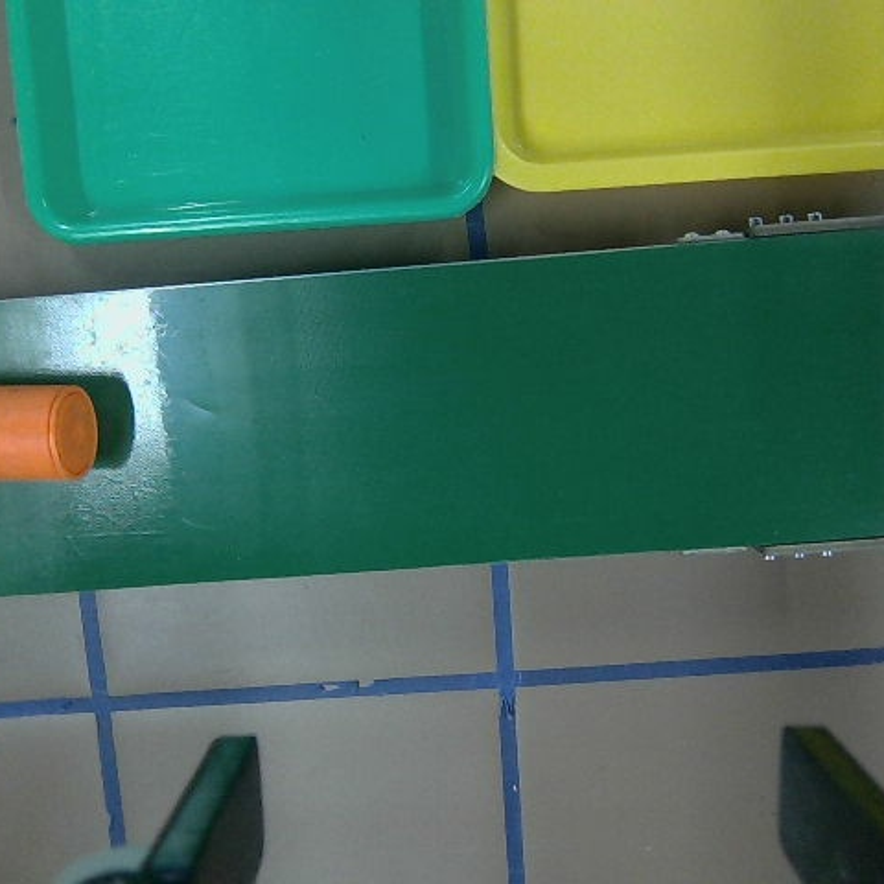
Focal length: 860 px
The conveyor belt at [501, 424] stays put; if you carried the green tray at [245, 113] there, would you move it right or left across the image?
right
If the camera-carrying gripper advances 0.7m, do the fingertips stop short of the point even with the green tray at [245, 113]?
nope
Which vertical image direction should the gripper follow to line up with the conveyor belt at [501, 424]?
up
